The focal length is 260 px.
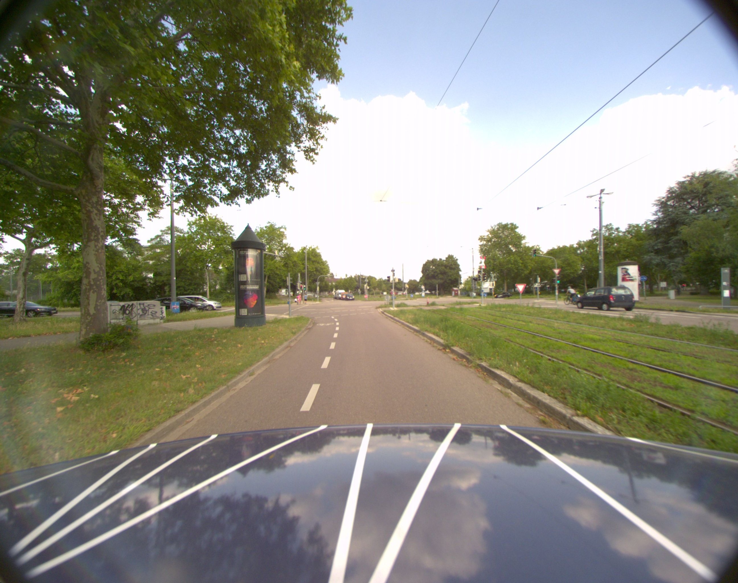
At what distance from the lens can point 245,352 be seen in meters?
7.26

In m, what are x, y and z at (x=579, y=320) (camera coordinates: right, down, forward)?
(9.94, 1.26, 12.32)

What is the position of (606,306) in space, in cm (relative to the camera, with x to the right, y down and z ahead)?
(1596, 81, 1755)

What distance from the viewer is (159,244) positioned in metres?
42.1

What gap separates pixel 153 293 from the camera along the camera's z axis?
140ft

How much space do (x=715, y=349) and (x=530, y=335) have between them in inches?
162

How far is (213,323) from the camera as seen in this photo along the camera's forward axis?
1681 cm

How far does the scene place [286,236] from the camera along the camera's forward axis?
48.4 m

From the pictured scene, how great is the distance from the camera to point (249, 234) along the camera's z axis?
13519 mm

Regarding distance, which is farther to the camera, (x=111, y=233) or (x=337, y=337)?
(x=111, y=233)

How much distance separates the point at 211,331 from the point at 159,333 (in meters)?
2.02

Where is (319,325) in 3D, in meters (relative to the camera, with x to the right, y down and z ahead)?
(-2.81, 1.72, 14.39)

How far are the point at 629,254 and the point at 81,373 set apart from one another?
62166mm

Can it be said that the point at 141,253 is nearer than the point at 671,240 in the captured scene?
Yes

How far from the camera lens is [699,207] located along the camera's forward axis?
36596 millimetres

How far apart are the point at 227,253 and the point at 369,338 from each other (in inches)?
1696

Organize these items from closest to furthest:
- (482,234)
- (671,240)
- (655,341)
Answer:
(655,341)
(671,240)
(482,234)

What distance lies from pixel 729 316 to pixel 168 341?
1066 inches

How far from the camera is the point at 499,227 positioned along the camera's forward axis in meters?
64.2

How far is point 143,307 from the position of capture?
51.3 ft

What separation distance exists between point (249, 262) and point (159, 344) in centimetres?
594

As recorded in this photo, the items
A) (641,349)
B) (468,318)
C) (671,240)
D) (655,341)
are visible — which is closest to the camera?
(641,349)

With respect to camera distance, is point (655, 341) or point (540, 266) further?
point (540, 266)
